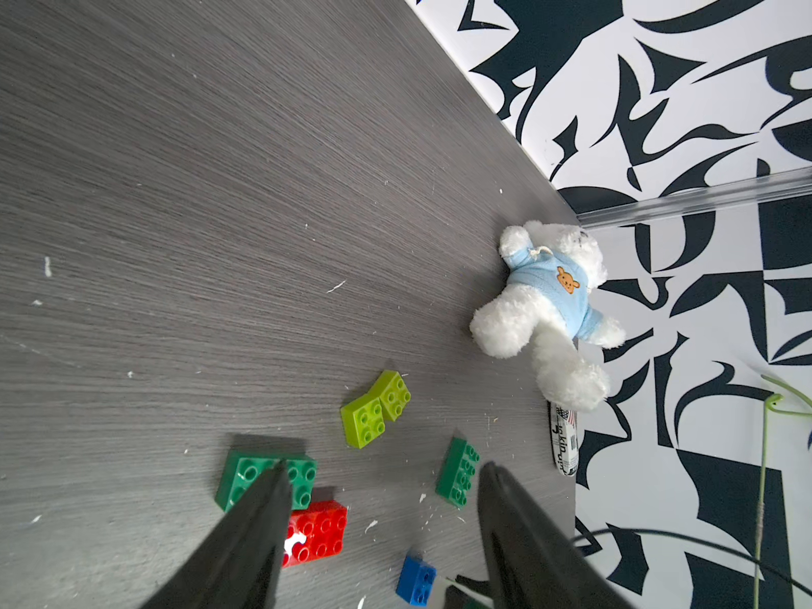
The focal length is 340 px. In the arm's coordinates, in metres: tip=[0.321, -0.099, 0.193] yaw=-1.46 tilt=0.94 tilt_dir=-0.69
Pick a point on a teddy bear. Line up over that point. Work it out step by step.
Teddy bear: at (540, 309)
Where the gripper would land: (378, 488)
Error right in the image ≈ 0.411 m
Error up in the image ≈ 0.079 m
Image right, in the arm's axes = (cos(yaw), sin(yaw)) = (cos(-1.46), sin(-1.46)) = (0.111, -0.994)
Image up, in the arm's axes = (-sin(yaw), cos(yaw)) = (0.994, 0.111)
Move = error right × image right + error up × image up = 0.411 × (0.111, -0.994) + 0.079 × (0.994, 0.111) = (0.124, -0.400) m
Goal = tip + move = (0.321, -0.099) + (0.124, -0.400) = (0.445, -0.499) m
Length of the move = √(0.124² + (-0.400)²) = 0.419 m
Lined up before the move (within 0.02 m)? 0.419 ≥ 0.02, so no
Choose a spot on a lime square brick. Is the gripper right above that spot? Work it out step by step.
Lime square brick: at (364, 424)
Where the gripper would land: (378, 488)
Error right in the image ≈ 0.135 m (as if seen from straight overhead; perspective puts the point's pixel left of the landing spot)
Error up in the image ≈ -0.027 m (as if seen from straight overhead; perspective puts the point's pixel above the landing spot)
Image right, in the arm's axes = (cos(yaw), sin(yaw)) = (cos(-1.46), sin(-1.46)) = (0.111, -0.994)
Image up, in the arm's axes = (-sin(yaw), cos(yaw)) = (0.994, 0.111)
Move = error right × image right + error up × image up = 0.135 × (0.111, -0.994) + (-0.027) × (0.994, 0.111) = (-0.012, -0.137) m
Goal = tip + move = (0.321, -0.099) + (-0.012, -0.137) = (0.309, -0.236) m
Length of the move = √((-0.012)² + (-0.137)²) = 0.138 m
Lined up (within 0.02 m)? 0.138 ≥ 0.02, so no
